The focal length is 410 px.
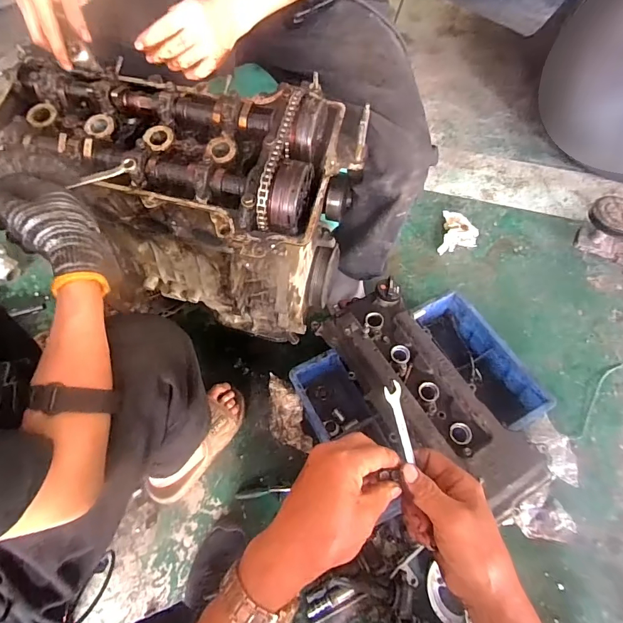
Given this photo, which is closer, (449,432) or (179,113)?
(179,113)

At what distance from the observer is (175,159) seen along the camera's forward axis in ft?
1.721

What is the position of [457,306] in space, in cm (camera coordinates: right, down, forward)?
(33.7, -1.1, 93.9)

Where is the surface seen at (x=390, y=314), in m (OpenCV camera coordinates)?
(0.165, 0.007, 0.851)

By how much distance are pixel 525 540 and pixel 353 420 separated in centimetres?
37.2

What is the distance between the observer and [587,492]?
0.810 meters

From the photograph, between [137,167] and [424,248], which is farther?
[424,248]

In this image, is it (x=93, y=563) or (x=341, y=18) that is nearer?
(x=93, y=563)

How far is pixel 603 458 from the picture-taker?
0.848 meters

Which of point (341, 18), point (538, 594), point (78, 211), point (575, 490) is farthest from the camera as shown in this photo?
point (575, 490)

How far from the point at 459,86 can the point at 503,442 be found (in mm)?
1389

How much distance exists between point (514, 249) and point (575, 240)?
162mm

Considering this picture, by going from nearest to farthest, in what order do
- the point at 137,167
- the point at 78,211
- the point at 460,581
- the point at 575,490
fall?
the point at 460,581 < the point at 78,211 < the point at 137,167 < the point at 575,490

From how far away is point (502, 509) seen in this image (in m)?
0.658

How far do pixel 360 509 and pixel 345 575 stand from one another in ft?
1.655

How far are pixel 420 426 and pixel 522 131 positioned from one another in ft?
3.834

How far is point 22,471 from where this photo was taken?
0.315m

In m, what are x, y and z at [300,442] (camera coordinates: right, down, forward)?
(-0.023, 0.275, 0.852)

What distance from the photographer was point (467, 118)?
136.2cm

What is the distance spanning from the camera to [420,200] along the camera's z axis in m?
1.238

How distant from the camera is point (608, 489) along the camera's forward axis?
2.692 feet

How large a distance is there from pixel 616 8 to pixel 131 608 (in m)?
1.671

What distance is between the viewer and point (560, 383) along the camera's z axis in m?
0.935
